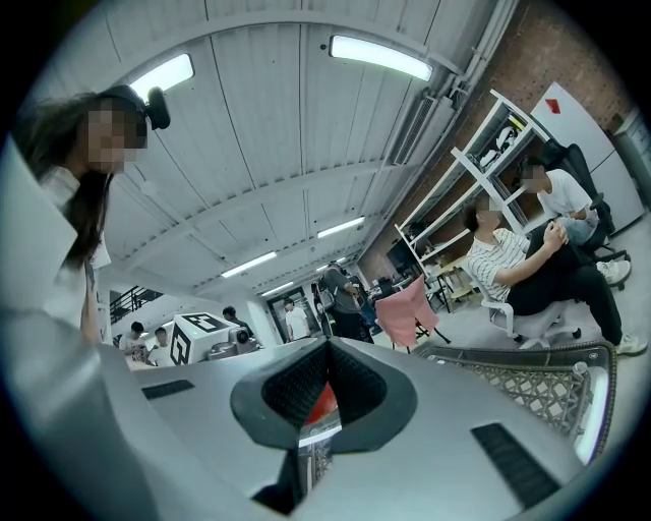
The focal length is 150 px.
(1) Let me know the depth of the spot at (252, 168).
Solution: about 1.73 m
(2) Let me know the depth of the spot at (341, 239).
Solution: about 4.86 m
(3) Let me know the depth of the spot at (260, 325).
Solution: about 4.47 m
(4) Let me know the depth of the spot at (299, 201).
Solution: about 2.70 m
